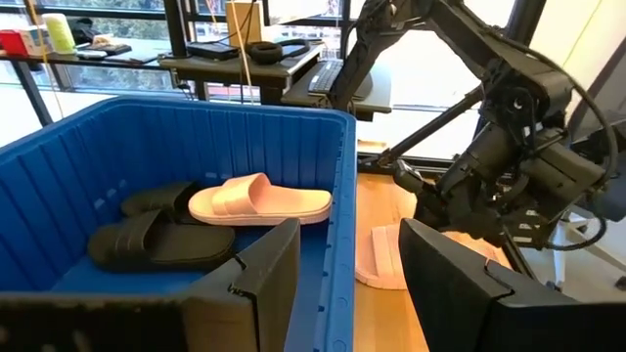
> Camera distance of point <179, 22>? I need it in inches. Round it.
About 42 inches.
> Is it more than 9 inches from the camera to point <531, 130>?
Yes.
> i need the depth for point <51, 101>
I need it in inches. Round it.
About 113 inches.
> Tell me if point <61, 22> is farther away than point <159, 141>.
Yes.
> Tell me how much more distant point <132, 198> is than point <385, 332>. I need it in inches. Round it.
About 6 inches.
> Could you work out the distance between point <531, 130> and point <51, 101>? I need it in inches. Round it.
About 147 inches.
